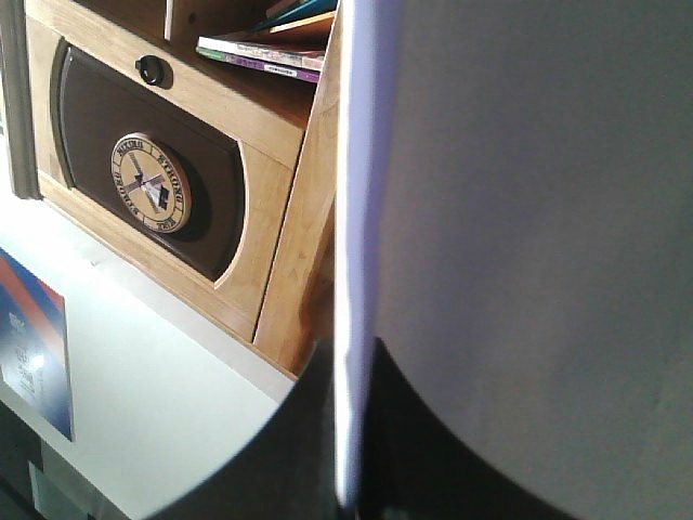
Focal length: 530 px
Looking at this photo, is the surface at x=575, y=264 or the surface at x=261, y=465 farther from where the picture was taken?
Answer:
The surface at x=575, y=264
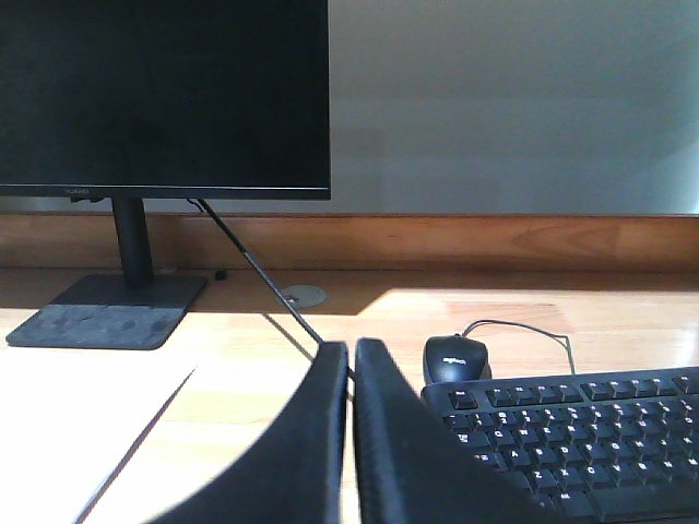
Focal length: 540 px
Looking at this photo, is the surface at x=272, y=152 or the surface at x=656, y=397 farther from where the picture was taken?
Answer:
The surface at x=272, y=152
